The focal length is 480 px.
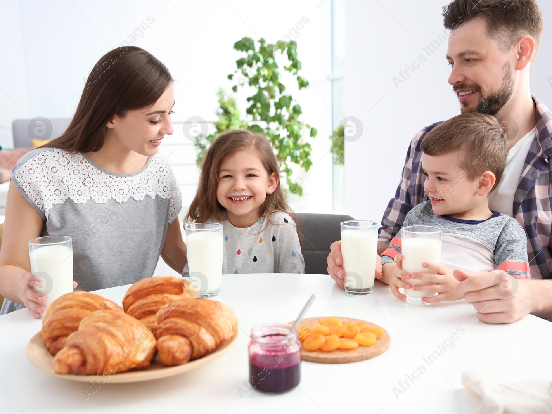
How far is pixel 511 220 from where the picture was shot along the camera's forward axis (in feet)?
4.45

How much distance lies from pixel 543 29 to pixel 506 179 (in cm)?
68

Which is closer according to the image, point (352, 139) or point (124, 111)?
point (124, 111)

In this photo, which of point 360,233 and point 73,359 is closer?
point 73,359

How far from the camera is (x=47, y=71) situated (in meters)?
6.18

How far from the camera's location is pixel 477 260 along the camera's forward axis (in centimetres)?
128

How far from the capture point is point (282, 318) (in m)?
1.03

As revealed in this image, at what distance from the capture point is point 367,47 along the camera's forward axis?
350 centimetres

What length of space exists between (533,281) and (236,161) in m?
1.00

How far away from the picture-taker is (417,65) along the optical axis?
298 centimetres

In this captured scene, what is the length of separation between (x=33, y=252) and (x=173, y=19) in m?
5.19

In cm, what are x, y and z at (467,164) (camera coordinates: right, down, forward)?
(55, -12, 139)

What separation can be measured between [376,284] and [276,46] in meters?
3.06

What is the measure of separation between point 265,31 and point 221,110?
1093 mm

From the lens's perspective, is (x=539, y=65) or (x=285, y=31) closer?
(x=539, y=65)

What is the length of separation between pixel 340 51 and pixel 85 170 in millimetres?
3868

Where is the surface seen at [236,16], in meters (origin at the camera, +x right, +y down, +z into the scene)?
(-0.47, -2.29, 5.73)

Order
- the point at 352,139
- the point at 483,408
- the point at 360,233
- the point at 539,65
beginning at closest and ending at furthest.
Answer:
the point at 483,408
the point at 360,233
the point at 539,65
the point at 352,139

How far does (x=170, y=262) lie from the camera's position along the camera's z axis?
1916 mm

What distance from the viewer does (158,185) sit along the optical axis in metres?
1.76

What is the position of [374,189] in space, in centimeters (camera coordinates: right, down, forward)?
(74, -13, 359)

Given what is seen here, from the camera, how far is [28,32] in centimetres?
603

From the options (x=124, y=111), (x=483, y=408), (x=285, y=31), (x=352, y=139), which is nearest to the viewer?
(x=483, y=408)
